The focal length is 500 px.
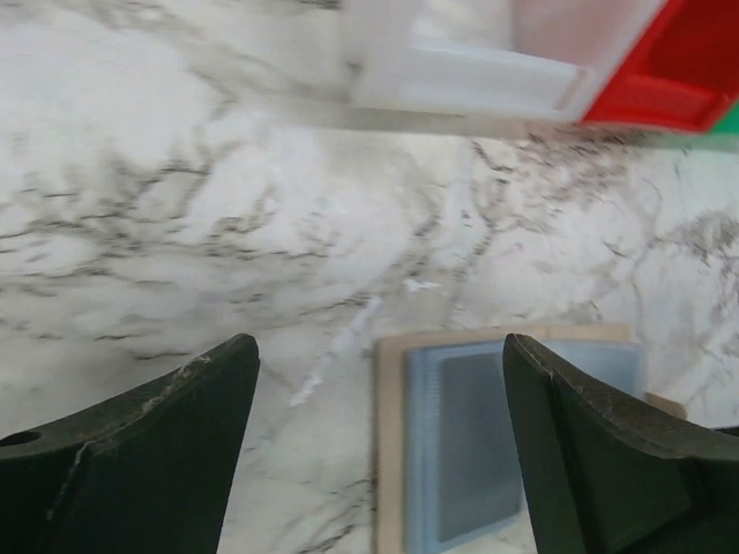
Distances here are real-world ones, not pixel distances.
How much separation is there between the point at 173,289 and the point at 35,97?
0.238 ft

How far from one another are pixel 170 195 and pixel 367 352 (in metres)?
0.101

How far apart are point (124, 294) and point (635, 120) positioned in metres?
0.254

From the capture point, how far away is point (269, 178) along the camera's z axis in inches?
7.83

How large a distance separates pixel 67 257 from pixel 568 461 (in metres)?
0.161

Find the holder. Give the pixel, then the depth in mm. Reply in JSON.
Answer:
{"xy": [392, 443], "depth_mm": 227}

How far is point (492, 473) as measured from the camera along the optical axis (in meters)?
0.238

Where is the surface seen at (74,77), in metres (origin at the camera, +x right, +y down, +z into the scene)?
(-0.095, -0.064, 0.168)

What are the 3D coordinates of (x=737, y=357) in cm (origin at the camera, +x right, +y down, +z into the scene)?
(29.8, 6.5, 37.9)

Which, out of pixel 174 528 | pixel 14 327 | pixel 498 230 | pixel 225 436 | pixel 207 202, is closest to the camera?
pixel 174 528

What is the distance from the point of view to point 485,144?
0.822ft

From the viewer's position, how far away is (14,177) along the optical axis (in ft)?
0.530

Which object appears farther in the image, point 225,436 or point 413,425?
point 413,425

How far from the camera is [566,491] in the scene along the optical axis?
0.093 m

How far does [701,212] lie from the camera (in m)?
0.350

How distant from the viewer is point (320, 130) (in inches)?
8.20

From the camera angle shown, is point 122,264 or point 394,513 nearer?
point 122,264

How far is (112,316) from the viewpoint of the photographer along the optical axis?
0.572 feet
